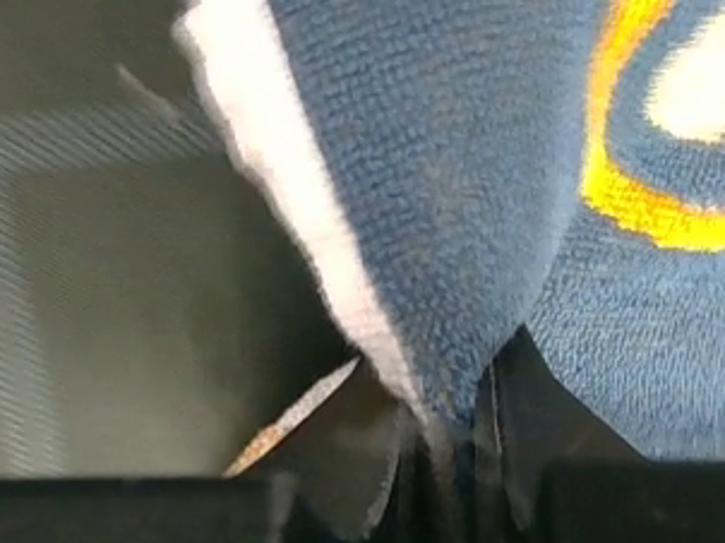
1. Verify: the surface at (682, 109) has smaller depth from the camera than the surface at (260, 116).
No.
2. Depth-wise, which is further back, the surface at (692, 58) or the surface at (675, 385)?
surface at (675, 385)
3. Could you estimate how far the surface at (675, 491) is from the camera? Use centimetres.
3.3
4. Quick check: how far is the surface at (70, 464) from the surface at (692, 58)? Use centimetres.
11.8
5. Along the viewing direction, how far away is the surface at (505, 181)? Use centimetres.
11.0
6. How far from the camera would you say the surface at (70, 464) is? Use centimetres.
16.4
